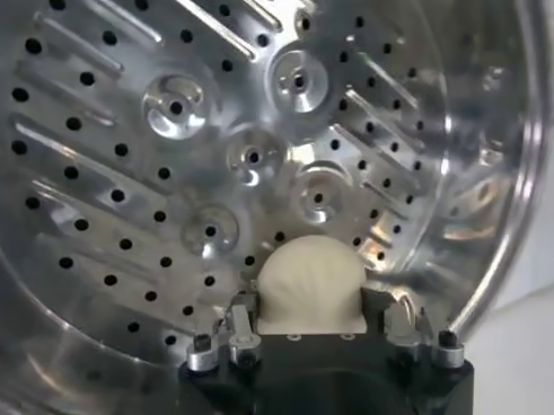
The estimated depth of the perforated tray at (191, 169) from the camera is 22 cm.
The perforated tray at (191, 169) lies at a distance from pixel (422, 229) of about 17 cm.
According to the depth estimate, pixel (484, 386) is 43 cm from the camera.
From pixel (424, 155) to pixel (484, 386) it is 34 cm.
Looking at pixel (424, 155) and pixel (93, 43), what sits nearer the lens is pixel (93, 43).
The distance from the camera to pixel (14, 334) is 18 cm.
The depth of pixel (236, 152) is 22 cm.
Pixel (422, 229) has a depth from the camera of 27 cm.
